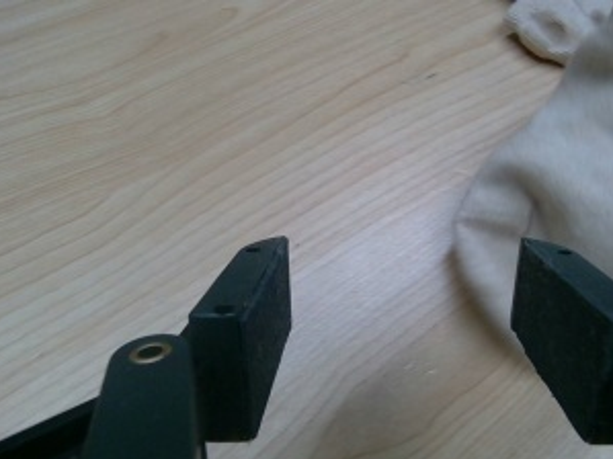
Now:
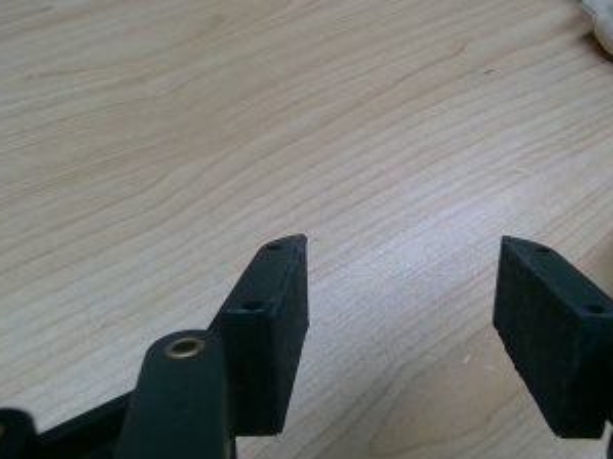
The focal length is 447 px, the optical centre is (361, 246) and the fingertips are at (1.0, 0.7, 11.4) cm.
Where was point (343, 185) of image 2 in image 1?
[286, 197]
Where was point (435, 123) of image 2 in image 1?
[379, 130]
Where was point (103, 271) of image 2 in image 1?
[41, 298]
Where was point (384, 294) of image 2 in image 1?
[327, 304]
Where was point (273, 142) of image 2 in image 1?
[217, 157]
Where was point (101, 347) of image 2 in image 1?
[40, 376]
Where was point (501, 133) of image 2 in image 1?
[444, 136]
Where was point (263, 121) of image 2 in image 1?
[206, 137]
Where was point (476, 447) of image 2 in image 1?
[419, 453]
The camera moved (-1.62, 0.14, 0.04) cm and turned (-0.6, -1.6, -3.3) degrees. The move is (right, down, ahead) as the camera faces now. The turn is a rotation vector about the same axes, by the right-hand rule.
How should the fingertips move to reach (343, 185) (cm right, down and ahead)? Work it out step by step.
In image 1: (286, 197)
Lens distortion: small
Corrected for the turn = (286, 197) rotated by (0.6, 1.6, 3.3) degrees = (302, 189)
Disparity in x = 302 - 343 = -41 px
Pixels from centre = 302 - 361 = -59 px
Depth = (focal length * move right - pixels from centre * move ahead) / disparity = (447 * (-1.62) - (-59) * 0.04) / (-41) = (-724.14 - (-2.36)) / (-41) = -721.78 / (-41) = 17.6 cm
Right of the camera = (x - centre x) * depth / focal length = (343 - 361) * 17.6 / 447 = -0.7 cm
Down from the camera = (y - centre y) * depth / focal length = (185 - 246) * 17.6 / 447 = -2.4 cm
Offset = (right, down, depth) - fingertips = (-0.7, -2.4, 17.6) - (1.0, 0.7, 11.4) = (-1.7, -3.1, 6.2) cm
Is that point where the fingertips would close? no
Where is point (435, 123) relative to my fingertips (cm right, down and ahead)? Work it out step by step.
In image 1: (379, 130)
Lens distortion: small
Corrected for the turn = (379, 130) rotated by (0.6, 1.6, 3.3) degrees = (398, 126)
Disparity in x = 398 - 435 = -37 px
Pixels from centre = 398 - 361 = 37 px
Depth = (focal length * move right - pixels from centre * move ahead) / disparity = (447 * (-1.62) - 37 * 0.04) / (-37) = (-724.14 - 1.48) / (-37) = -725.62 / (-37) = 19.6 cm
Right of the camera = (x - centre x) * depth / focal length = (435 - 361) * 19.6 / 447 = 3.2 cm
Down from the camera = (y - centre y) * depth / focal length = (123 - 246) * 19.6 / 447 = -5.4 cm
Offset = (right, down, depth) - fingertips = (3.2, -5.4, 19.6) - (1.0, 0.7, 11.4) = (2.2, -6.1, 8.2) cm
Is that point where the fingertips would close? no
